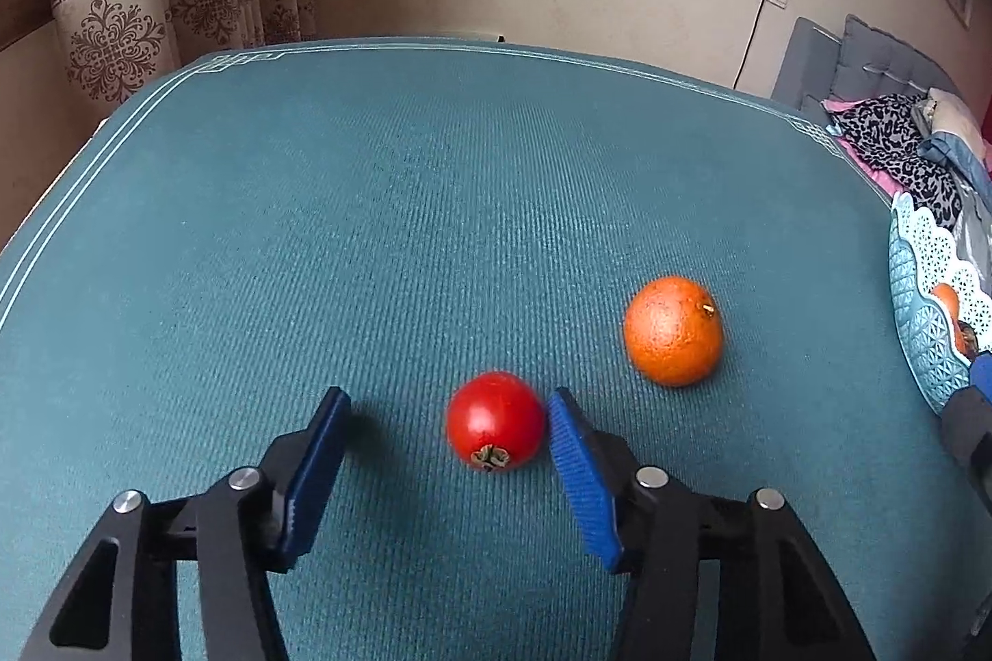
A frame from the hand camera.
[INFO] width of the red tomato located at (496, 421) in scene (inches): 1.1
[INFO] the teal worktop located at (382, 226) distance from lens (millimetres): 180
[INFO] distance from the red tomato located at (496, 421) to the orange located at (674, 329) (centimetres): 6.7
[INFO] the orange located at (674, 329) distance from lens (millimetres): 124
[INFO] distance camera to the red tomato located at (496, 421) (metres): 0.109
